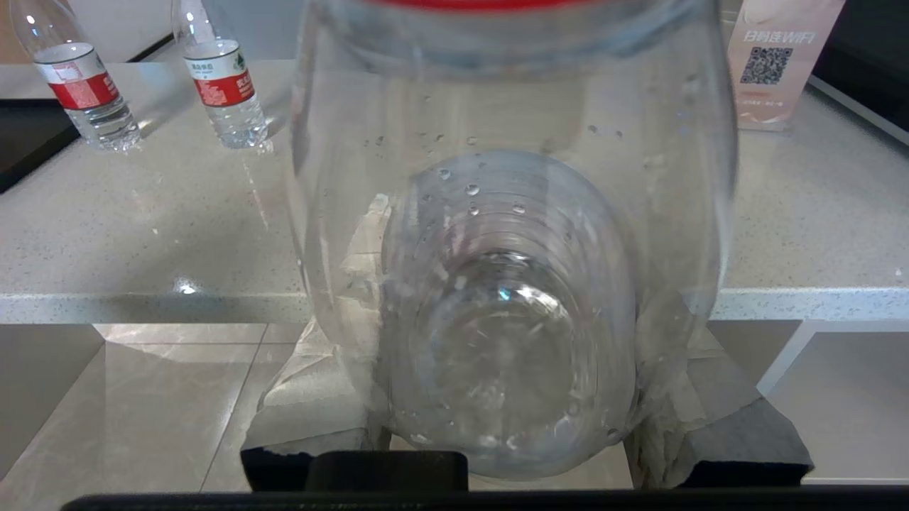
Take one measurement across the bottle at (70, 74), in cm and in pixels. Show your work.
True size ~ 6.3 cm
Edge pixels: (50, 87), (98, 57)
Apparent size = sqrt((98 - 50)**2 + (87 - 57)**2) = 57 px
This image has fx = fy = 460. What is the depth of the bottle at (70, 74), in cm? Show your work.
Distance = focal length * true size / apparent size = 460 * 6.3 / 57 = 50.8 cm
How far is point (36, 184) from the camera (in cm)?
54.1
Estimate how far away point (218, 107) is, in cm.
54.9
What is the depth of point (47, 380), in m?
1.237
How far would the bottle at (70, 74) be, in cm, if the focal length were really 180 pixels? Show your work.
Distance = focal length * true size / apparent size = 180 * 6.3 / 57 = 19.9 cm
